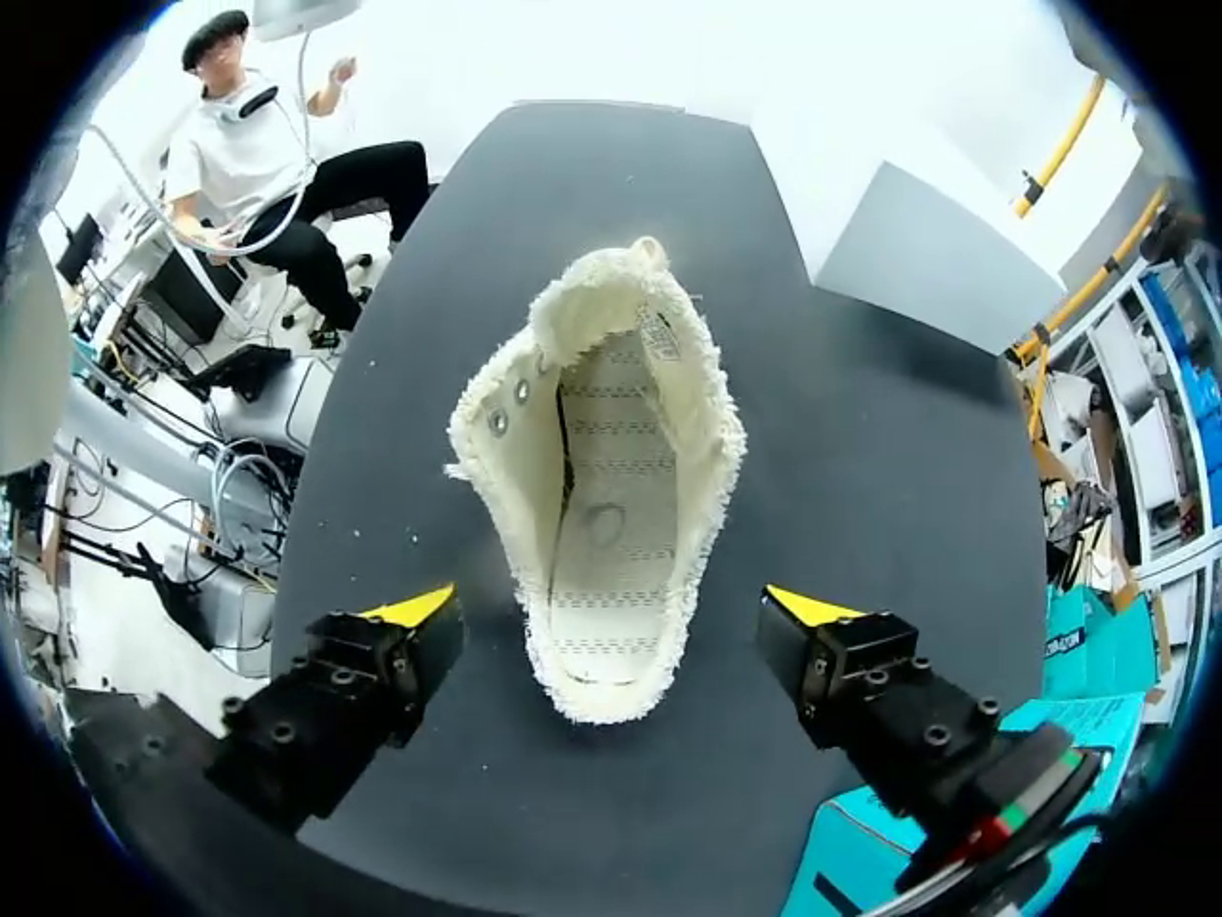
Q1. I'm wondering whether the shoe is less wide than 2 in.
A1. no

Q2. How far does the shoe lie from the point of view of this shot in inches?
A2. 8.4 in

